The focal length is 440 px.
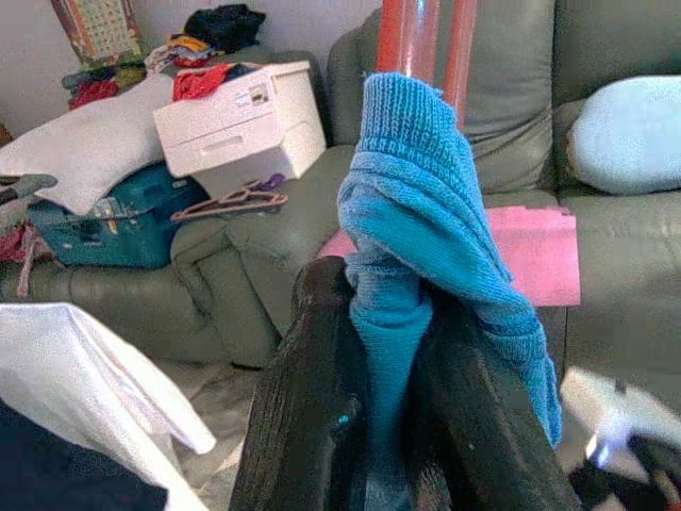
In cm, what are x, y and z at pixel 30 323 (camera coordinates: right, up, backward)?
(-42.7, -9.3, -58.3)

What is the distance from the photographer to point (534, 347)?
69mm

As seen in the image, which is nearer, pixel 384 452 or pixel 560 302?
pixel 384 452

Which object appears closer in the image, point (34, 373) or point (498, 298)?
point (498, 298)

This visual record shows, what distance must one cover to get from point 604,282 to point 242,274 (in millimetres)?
802

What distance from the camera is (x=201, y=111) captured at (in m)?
1.10

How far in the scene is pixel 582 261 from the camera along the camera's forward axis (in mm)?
813

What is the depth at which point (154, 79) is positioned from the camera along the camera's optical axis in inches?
50.83

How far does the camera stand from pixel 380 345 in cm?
6.6

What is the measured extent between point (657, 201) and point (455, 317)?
42.62 inches

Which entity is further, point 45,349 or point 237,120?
point 237,120

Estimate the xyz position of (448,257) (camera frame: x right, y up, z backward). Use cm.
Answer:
(1.6, 0.0, -6.5)

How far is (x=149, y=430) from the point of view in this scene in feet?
2.20

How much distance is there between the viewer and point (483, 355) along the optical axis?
0.06m

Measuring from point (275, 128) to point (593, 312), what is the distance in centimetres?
80.8

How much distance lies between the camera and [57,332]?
0.60 m

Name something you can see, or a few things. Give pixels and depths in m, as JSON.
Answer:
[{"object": "blue cloth", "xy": [427, 223], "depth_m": 0.066}]

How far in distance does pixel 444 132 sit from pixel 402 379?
0.04 meters
